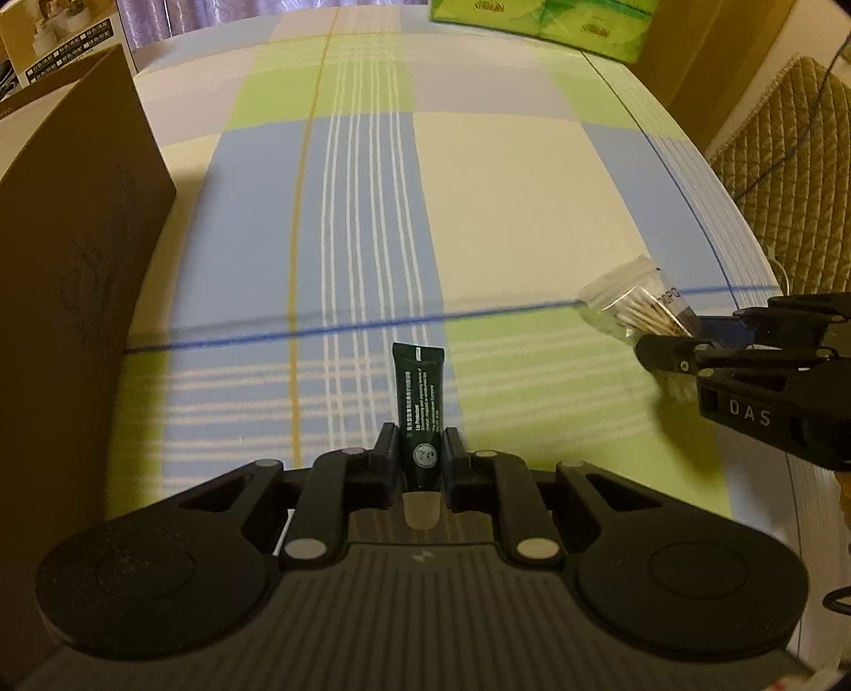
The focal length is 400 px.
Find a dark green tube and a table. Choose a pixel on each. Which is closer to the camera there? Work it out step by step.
Dark green tube: at (418, 404), depth ≈ 12.9 cm
Table: at (506, 185), depth ≈ 22.3 cm
Compare the depths: 12.9 < 22.3
Closer: dark green tube
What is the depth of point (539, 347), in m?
0.180
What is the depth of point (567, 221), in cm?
21.7
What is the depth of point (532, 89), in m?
0.283
